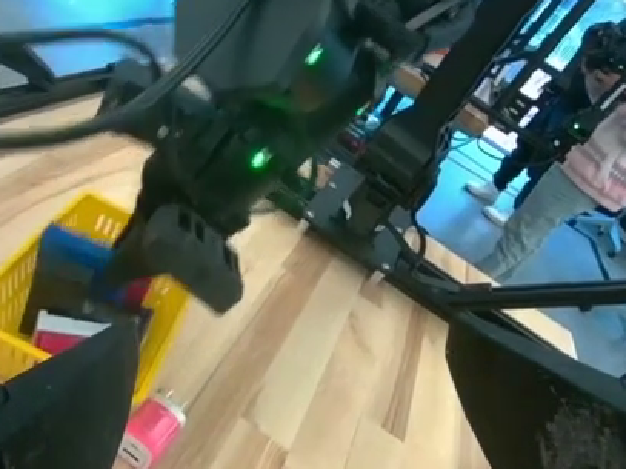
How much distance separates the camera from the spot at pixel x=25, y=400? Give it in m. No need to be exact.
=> Approx. 0.06 m
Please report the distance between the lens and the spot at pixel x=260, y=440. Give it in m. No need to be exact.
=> Approx. 0.36 m
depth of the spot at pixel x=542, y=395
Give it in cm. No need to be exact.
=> Approx. 8 cm
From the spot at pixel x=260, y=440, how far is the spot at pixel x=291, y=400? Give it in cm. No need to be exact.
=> Approx. 5 cm
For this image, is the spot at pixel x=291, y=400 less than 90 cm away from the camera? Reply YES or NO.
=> YES
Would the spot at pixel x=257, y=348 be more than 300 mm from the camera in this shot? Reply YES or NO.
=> YES
